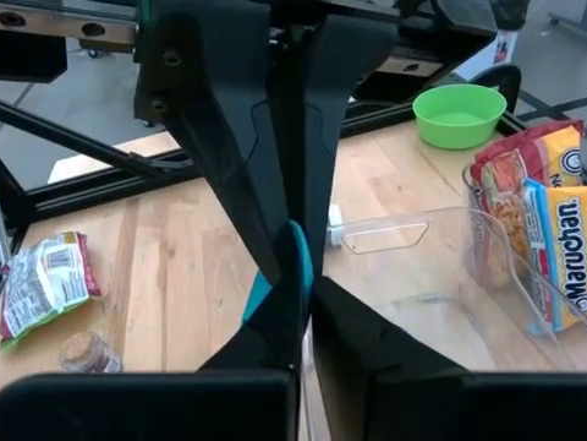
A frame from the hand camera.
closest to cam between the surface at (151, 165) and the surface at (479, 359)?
surface at (479, 359)
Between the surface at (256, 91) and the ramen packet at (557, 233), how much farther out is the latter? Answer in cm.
20.9
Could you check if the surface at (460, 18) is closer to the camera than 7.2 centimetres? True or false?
false
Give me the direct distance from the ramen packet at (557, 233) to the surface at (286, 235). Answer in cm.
29.3
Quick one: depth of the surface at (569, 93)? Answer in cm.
214.3
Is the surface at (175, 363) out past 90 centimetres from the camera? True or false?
false
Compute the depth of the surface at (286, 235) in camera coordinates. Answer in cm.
11.5
